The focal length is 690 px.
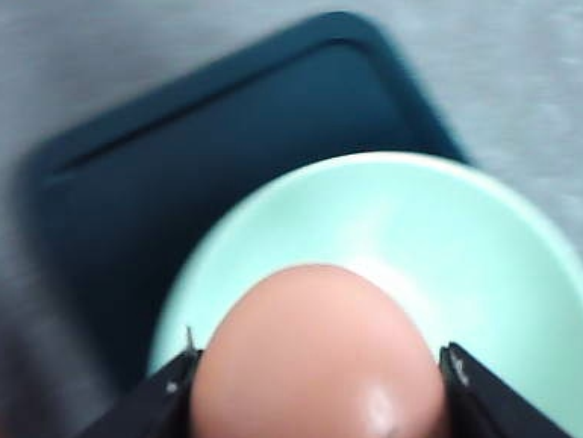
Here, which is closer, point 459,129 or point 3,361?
point 3,361

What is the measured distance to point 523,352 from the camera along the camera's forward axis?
0.777ft

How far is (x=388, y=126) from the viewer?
0.290 meters

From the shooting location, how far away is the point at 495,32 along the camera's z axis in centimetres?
31.2

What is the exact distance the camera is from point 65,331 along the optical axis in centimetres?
25.5

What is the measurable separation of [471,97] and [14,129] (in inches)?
7.54

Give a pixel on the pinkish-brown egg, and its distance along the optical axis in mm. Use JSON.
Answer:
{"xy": [323, 431], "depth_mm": 96}

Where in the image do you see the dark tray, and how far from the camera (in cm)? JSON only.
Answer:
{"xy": [200, 158], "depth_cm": 27.8}

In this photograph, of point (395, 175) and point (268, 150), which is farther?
point (268, 150)

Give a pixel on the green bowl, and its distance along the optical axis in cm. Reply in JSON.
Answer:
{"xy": [505, 264], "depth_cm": 23.6}

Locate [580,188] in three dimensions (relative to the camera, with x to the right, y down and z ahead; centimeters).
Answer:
(12.6, -1.3, 29.5)

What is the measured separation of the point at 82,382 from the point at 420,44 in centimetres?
19.8

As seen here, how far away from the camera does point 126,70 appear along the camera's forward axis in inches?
11.42

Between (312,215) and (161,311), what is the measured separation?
70 mm

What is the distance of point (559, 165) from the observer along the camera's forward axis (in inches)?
11.68

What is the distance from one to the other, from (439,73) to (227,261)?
5.65 inches

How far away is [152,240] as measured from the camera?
0.267m

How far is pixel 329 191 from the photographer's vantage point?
229 millimetres

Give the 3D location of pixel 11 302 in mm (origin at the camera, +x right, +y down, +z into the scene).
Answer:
(-101, 30, 258)

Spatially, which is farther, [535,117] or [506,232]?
[535,117]
